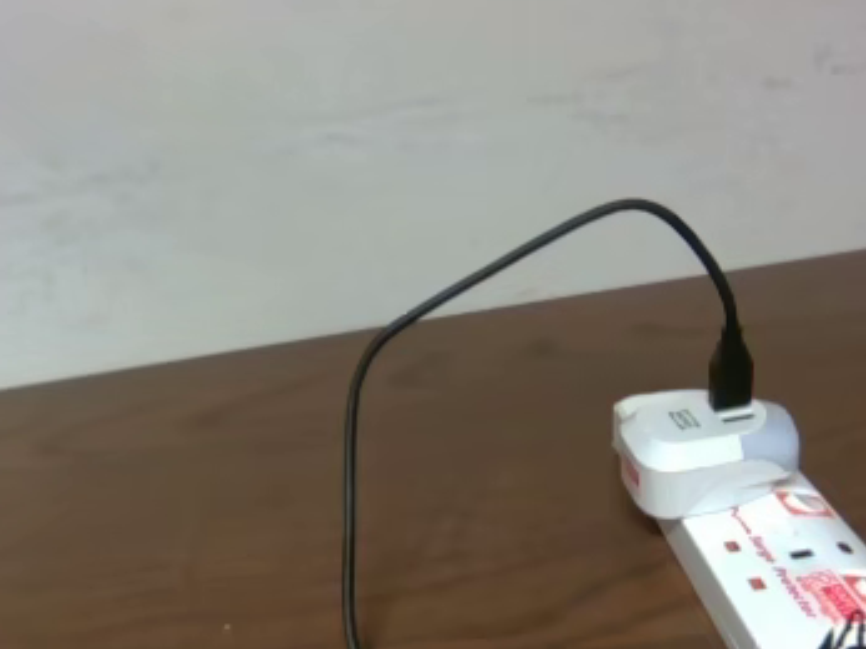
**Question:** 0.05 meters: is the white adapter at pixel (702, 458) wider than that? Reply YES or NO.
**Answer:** YES

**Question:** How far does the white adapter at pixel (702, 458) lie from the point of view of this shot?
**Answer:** 0.341 meters

